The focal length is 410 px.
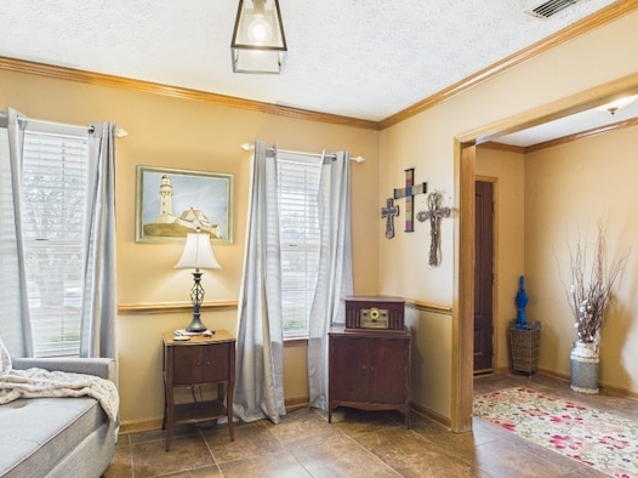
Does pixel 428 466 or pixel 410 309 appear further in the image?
pixel 410 309

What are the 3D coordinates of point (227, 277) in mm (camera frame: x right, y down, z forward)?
(-740, 309, 3228)

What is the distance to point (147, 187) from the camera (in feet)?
9.70

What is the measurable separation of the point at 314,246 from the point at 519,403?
2.29 m

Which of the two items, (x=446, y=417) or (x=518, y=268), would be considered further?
(x=518, y=268)

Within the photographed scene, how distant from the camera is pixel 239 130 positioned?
130 inches

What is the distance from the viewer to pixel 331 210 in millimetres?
3544

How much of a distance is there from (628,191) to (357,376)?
314 cm

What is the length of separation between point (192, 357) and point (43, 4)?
216cm

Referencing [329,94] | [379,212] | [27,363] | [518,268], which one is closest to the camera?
[27,363]

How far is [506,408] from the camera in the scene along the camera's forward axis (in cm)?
354

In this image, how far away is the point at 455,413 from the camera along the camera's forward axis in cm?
302

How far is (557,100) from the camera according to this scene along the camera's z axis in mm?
2446

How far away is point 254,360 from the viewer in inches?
124

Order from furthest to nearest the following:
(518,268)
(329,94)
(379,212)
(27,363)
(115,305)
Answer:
1. (518,268)
2. (379,212)
3. (329,94)
4. (115,305)
5. (27,363)

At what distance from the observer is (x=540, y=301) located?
473 centimetres

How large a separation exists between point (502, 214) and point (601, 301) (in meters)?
1.32

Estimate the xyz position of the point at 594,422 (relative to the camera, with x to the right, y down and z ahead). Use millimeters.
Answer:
(2134, 1430, 3238)

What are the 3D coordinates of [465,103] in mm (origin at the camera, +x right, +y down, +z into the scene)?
(1061, -984, 3069)

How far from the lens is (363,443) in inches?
110

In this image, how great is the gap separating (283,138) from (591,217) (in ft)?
10.6

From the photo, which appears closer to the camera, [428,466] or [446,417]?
[428,466]

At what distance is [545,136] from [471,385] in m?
2.89
